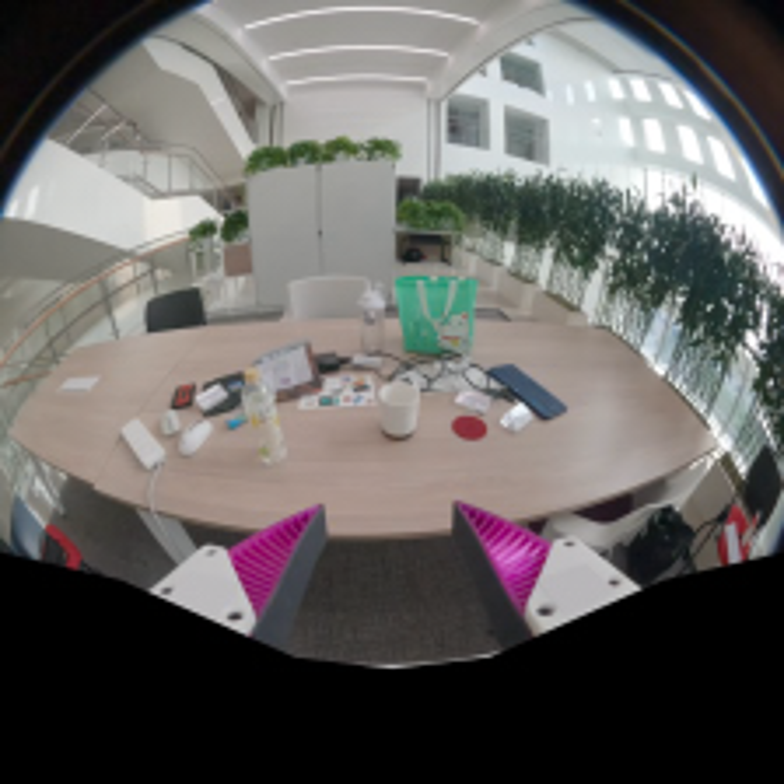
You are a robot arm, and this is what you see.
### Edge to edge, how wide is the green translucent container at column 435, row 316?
0.233 m.

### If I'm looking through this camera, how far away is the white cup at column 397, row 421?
0.682 m.

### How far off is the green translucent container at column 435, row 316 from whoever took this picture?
0.979 m.

